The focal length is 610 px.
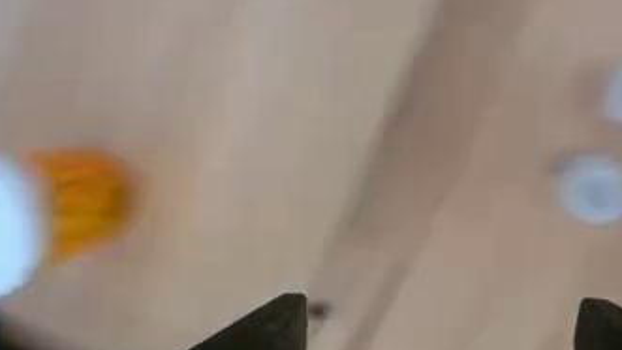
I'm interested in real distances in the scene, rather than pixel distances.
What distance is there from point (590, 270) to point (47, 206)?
30.0cm

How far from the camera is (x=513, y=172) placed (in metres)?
0.360

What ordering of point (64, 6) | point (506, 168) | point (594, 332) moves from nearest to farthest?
point (594, 332) → point (64, 6) → point (506, 168)

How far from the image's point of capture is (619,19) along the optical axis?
34.6 centimetres

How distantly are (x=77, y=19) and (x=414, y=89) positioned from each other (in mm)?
194

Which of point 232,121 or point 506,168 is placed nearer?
point 232,121

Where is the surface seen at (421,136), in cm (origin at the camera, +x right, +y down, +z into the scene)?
(6.8, -2.3, 36.9)

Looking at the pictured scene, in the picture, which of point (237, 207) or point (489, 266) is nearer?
point (237, 207)

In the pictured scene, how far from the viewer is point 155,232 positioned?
9.48 inches

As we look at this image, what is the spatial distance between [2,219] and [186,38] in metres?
0.091

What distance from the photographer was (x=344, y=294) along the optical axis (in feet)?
1.248

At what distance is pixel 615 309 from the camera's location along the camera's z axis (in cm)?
9.0

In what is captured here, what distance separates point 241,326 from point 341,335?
302mm

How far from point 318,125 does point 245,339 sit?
15.0 cm

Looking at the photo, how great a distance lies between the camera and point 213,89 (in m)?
0.235

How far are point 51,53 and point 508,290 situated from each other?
0.274m

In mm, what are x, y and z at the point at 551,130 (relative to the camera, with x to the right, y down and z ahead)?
(145, -27, 355)

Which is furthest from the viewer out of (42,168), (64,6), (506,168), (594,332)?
(506,168)

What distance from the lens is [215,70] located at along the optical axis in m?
0.235

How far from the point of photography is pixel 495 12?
0.359 meters

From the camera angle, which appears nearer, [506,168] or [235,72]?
[235,72]

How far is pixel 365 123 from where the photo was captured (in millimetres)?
226

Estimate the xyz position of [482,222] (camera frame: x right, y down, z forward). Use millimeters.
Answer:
(106, 30, 364)
